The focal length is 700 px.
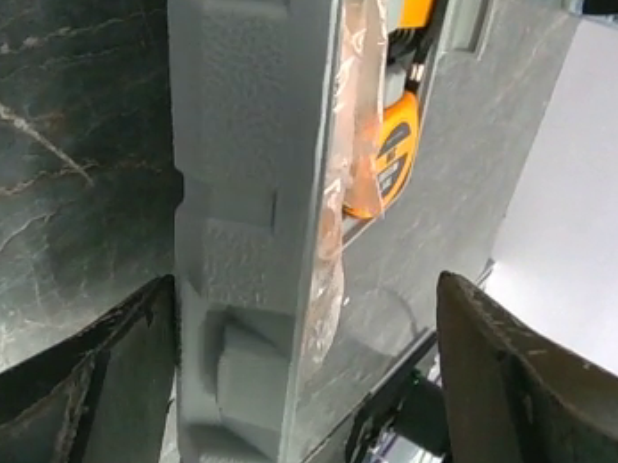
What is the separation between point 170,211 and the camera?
24.1cm

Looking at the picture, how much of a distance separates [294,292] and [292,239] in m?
0.011

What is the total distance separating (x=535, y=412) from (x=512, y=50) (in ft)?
1.705

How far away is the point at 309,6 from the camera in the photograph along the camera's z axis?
9.7cm

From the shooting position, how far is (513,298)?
94.9 centimetres

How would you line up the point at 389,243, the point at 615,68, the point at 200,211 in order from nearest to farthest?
1. the point at 200,211
2. the point at 389,243
3. the point at 615,68

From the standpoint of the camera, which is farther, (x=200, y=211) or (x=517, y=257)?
(x=517, y=257)

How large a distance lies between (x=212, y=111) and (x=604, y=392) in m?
0.068

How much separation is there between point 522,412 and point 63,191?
0.477ft

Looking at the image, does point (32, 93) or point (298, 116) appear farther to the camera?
point (32, 93)

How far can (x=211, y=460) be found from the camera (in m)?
0.152

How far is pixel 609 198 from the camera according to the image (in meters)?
0.840

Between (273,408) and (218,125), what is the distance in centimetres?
6.2

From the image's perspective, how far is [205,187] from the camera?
4.67 inches

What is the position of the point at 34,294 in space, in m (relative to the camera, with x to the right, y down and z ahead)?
(-0.079, 0.018, 0.201)

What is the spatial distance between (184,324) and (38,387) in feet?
0.178

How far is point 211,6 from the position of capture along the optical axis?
0.329ft

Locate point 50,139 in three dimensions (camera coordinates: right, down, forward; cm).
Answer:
(-6.7, -2.4, 18.1)

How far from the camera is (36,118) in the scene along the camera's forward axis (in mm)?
173

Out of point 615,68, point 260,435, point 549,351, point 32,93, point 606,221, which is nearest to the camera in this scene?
point 549,351

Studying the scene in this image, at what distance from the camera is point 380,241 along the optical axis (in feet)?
1.520

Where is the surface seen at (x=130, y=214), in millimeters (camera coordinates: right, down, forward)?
(-57, -6, 223)

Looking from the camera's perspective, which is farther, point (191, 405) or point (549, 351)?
point (191, 405)
